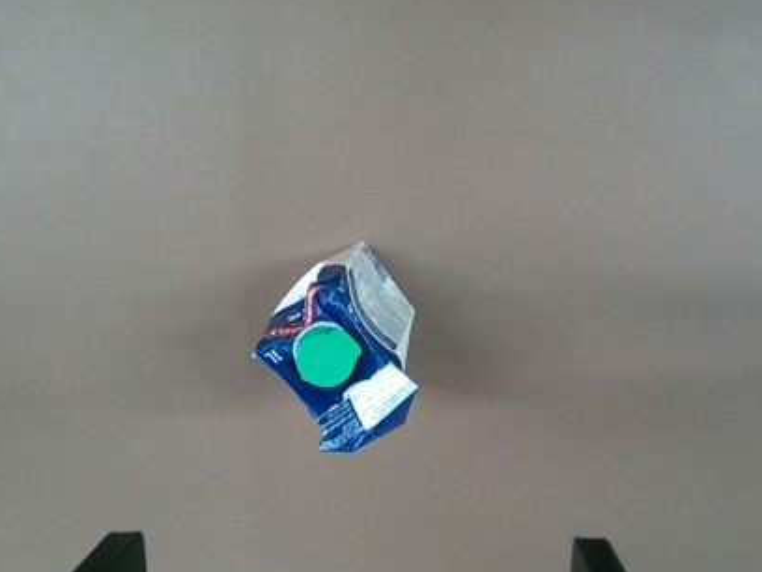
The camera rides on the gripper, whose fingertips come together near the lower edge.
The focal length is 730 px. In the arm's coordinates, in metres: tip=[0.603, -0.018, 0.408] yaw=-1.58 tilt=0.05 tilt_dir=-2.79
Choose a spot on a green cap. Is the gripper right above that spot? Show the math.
Green cap: pixel (327, 350)
Where the gripper would land: (385, 301)
Gap right in the image ~ -0.029 m
Gap up in the image ~ -0.004 m
Image right, in the arm's axes = (cos(yaw), sin(yaw)) = (cos(-1.58), sin(-1.58)) = (-0.009, -1.000)
Image up, in the arm's axes = (-sin(yaw), cos(yaw)) = (1.000, -0.009)
Move = gap right * image right + gap up * image up = -0.029 * (-0.009, -1.000) + (-0.004) * (1.000, -0.009) = (-0.004, 0.029) m
Goal = tip + move = (0.603, -0.018) + (-0.004, 0.029) = (0.599, 0.011) m
Length of the move = sqrt((-0.004)**2 + 0.029**2) = 0.029 m
Lined up (within 0.02 m)? 0.029 >= 0.02, so no
